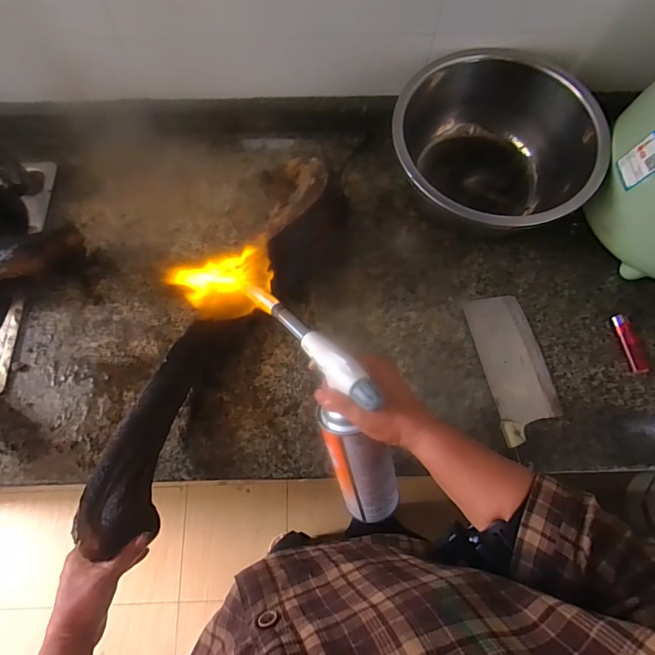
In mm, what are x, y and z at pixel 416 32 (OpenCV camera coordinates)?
(127, -422, 579)

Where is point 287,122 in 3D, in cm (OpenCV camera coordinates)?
(-6.8, -35.3, 69.7)

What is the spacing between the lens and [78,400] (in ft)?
1.806

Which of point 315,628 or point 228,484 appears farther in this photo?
point 228,484

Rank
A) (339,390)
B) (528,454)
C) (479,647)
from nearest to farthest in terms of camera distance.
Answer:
(479,647), (339,390), (528,454)

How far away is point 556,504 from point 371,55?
636 mm

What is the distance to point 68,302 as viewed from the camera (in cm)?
59.9

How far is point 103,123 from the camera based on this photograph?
2.239 feet

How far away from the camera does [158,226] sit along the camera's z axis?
64.9cm

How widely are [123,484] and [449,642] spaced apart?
0.366 meters

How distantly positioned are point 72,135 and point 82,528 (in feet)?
2.049

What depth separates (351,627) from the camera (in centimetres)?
23.5

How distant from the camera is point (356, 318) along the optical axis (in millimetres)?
602

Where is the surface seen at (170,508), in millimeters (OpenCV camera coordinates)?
(-453, 522, 1163)

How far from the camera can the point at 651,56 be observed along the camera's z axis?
0.627 m

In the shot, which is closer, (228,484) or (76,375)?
(76,375)

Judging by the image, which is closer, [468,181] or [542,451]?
[542,451]

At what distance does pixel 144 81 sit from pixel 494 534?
77.4 cm

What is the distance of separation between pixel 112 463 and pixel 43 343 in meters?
0.248

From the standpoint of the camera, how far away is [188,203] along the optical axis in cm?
66.3

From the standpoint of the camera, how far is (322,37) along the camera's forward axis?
604 millimetres

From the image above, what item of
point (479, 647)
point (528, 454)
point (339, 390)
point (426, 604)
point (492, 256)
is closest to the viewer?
point (479, 647)

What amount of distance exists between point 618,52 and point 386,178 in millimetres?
382
